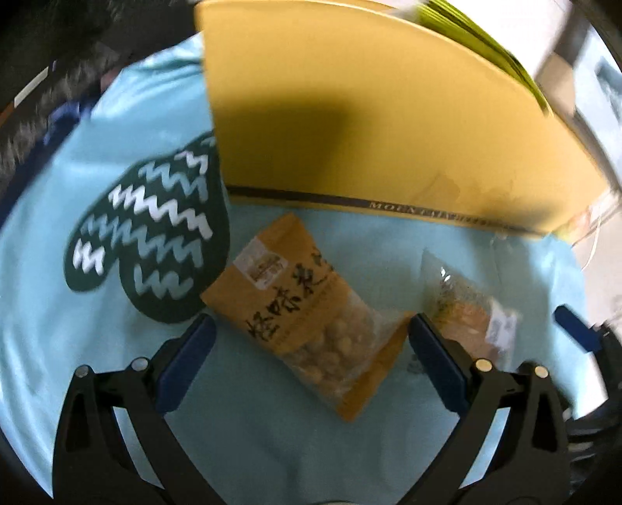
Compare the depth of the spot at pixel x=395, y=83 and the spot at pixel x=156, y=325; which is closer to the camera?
the spot at pixel x=395, y=83

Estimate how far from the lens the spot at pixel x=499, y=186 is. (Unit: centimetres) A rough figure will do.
11 centimetres

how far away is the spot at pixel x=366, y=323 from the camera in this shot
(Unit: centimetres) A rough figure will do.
11 centimetres

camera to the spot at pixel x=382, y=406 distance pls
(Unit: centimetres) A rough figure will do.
11 centimetres

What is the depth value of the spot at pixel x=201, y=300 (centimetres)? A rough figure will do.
12 centimetres

